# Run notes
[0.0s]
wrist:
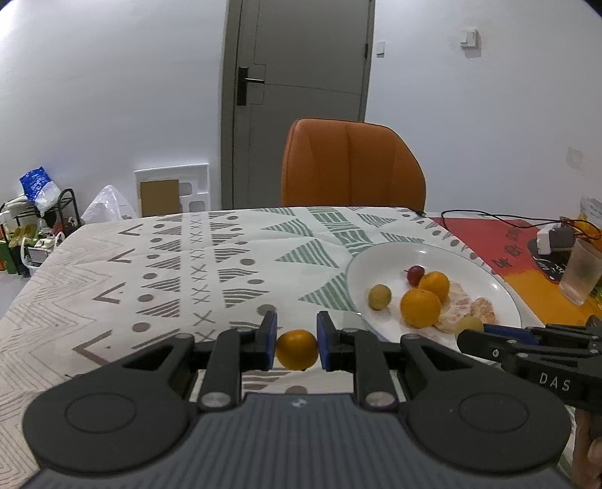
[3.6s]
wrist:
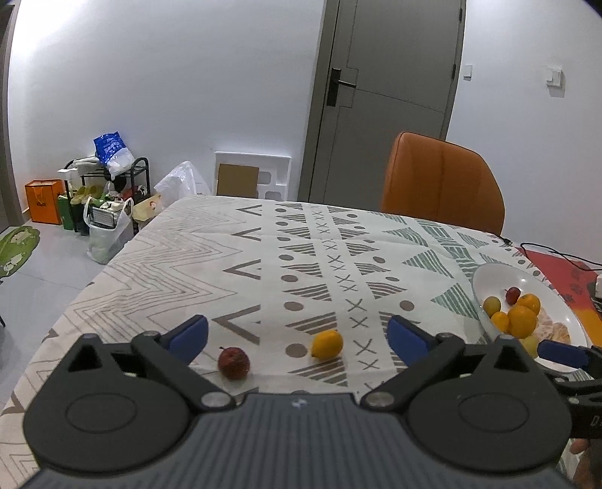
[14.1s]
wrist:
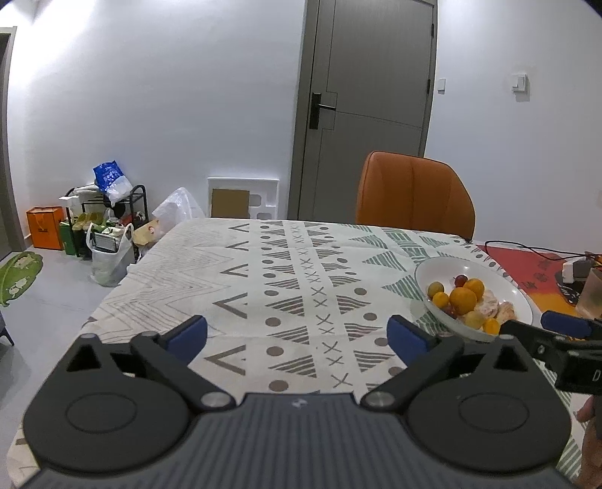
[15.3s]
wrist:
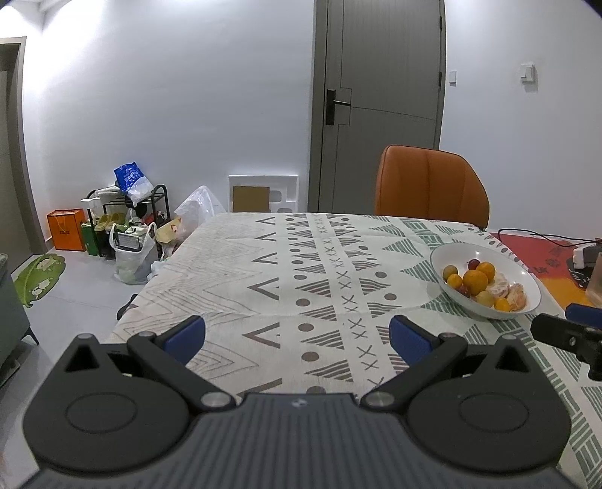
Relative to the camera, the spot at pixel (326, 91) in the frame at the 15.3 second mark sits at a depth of 153.1 centimetres.
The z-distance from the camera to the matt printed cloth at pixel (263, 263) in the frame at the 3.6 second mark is 32.5 centimetres.
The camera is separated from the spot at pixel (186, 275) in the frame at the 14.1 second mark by 39.1 centimetres.
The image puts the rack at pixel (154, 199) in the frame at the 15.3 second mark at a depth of 164.3 centimetres.
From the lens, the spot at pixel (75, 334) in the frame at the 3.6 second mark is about 18.7 centimetres away.
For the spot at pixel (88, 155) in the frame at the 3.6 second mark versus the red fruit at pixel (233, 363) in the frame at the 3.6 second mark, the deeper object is the spot at pixel (88, 155) in the frame at the 3.6 second mark.
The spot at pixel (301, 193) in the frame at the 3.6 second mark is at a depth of 171.8 centimetres.
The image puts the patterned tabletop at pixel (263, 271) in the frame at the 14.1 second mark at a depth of 41.8 centimetres.
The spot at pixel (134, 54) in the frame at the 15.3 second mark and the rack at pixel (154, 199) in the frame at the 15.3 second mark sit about 108.3 centimetres from each other.
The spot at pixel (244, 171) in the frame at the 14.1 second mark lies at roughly 170.5 centimetres from the camera.
